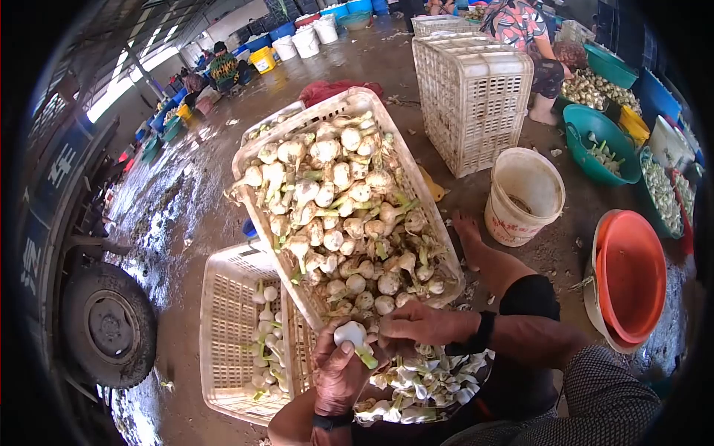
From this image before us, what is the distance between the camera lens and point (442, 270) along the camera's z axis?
548 millimetres

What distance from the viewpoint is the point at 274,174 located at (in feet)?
1.475

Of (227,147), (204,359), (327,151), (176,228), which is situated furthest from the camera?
(227,147)

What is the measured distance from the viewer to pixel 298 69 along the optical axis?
8.630 ft

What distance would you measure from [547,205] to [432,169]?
52.8 cm

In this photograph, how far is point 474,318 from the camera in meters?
0.283

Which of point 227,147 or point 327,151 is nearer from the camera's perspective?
point 327,151

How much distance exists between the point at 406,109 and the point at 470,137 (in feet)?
2.350

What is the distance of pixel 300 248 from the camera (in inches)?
17.49

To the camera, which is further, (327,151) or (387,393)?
(387,393)

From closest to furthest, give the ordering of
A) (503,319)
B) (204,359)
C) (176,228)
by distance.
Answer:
1. (503,319)
2. (204,359)
3. (176,228)

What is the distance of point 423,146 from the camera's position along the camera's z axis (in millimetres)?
1048

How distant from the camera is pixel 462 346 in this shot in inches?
12.20

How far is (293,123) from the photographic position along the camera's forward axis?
0.439 metres

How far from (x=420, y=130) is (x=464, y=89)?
1.978 ft

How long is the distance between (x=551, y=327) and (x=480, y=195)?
0.718 m

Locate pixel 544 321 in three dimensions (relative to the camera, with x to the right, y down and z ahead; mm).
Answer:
(266, 135, 237)

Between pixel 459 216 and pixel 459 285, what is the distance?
38.2cm

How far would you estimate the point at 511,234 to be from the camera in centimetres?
62.6

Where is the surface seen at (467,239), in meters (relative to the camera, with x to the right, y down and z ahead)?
(0.343, 0.031, 0.703)

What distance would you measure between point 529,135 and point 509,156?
1.960ft

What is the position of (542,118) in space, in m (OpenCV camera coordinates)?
(1.045, -0.660, 0.905)
